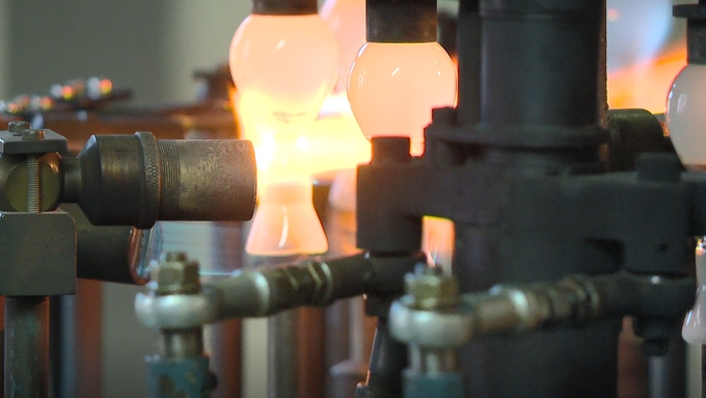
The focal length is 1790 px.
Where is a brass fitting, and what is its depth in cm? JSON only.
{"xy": [432, 288], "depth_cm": 71.1}
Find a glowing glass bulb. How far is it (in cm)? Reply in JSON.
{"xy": [283, 122], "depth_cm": 101.4}
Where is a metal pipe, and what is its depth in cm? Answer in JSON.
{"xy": [162, 180], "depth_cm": 85.2}
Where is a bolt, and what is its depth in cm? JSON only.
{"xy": [30, 164], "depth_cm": 84.0}
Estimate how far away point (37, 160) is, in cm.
84.6
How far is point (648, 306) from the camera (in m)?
0.788
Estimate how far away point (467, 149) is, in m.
0.847
